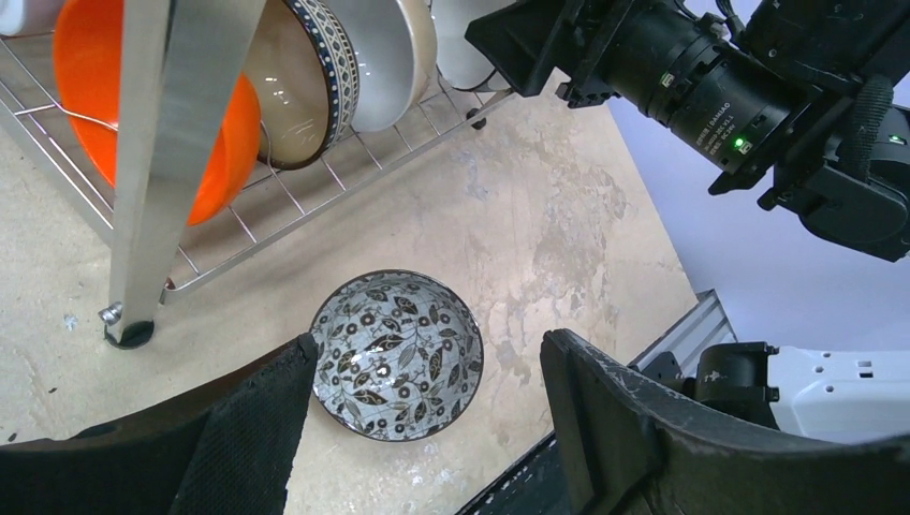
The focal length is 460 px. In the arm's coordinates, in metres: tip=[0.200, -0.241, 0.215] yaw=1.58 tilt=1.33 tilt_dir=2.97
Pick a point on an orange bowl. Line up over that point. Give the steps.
Orange bowl: pixel (89, 26)
Where the gripper would land: (265, 407)
Offset right in the picture: about -0.135 m
Offset up in the picture: about 0.152 m
Picture right, in the arm's axes = (cos(yaw), sin(yaw)) = (cos(1.58), sin(1.58)) = (-0.009, 1.000)
Picture up, in the arm's axes = (-sin(yaw), cos(yaw)) = (-1.000, -0.009)
Move = offset right * picture right + offset up * picture up = -0.135 * (-0.009, 1.000) + 0.152 * (-1.000, -0.009) = (-0.151, -0.136) m
New position = tip + move = (0.200, -0.241) + (-0.151, -0.136) = (0.049, -0.377) m
Length of the move = sqrt((-0.151)^2 + (-0.136)^2) = 0.203 m
Lined up to begin with (within 0.02 m)? 0.203 >= 0.02, so no
